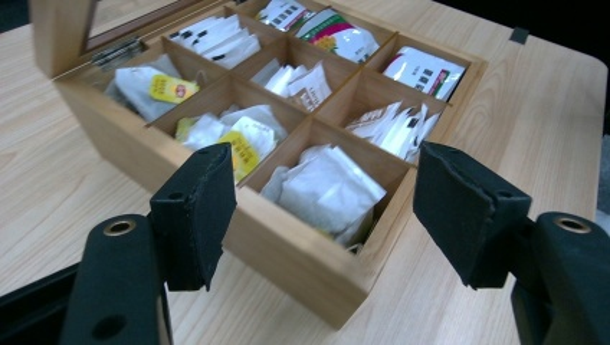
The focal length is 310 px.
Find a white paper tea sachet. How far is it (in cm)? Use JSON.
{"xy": [324, 190], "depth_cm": 16.7}
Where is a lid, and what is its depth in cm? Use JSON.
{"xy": [79, 25], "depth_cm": 15.4}
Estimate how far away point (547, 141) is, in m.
0.314
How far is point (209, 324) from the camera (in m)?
0.186
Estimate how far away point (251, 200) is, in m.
0.155
